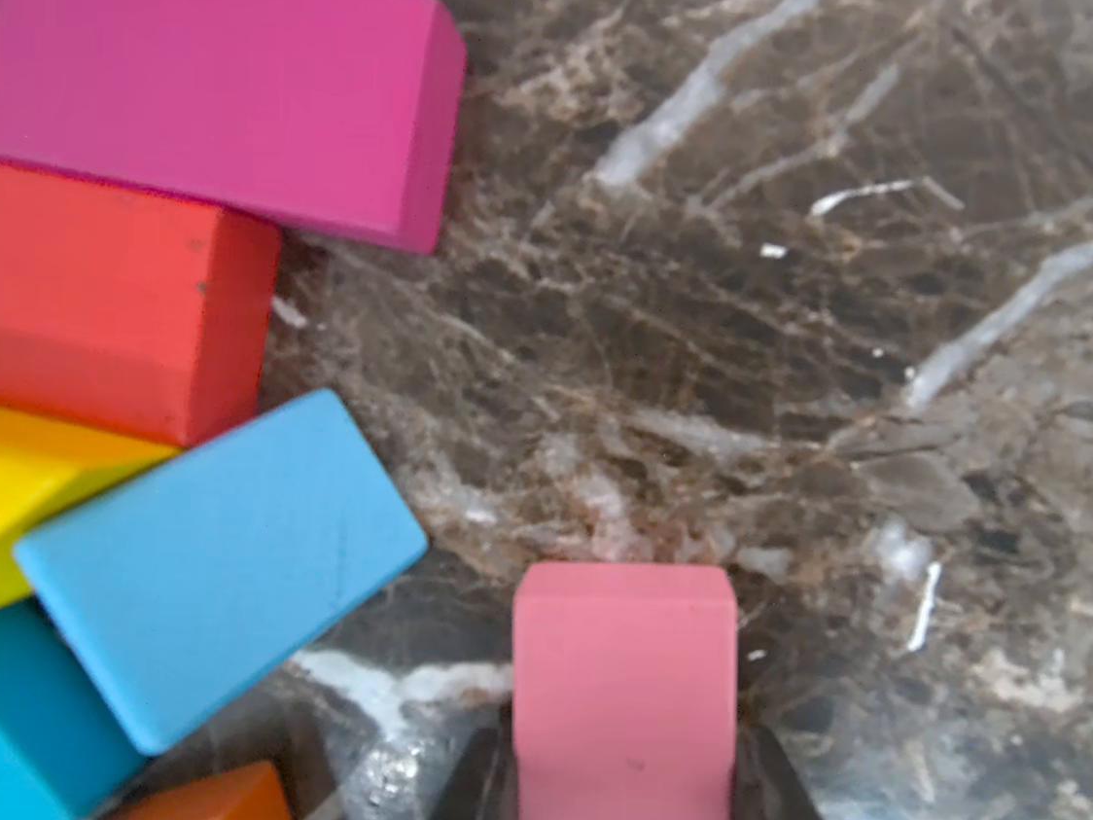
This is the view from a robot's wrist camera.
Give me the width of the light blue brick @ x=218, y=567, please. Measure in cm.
2.7 centimeters
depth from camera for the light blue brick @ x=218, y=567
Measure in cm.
8.1 centimeters
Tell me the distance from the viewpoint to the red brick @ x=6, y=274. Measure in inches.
3.2 inches
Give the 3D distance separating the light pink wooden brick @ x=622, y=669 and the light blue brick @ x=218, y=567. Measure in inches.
2.1 inches
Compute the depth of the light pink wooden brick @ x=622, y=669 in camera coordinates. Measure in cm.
8.4 centimeters
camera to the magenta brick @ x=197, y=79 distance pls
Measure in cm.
8.2 centimeters
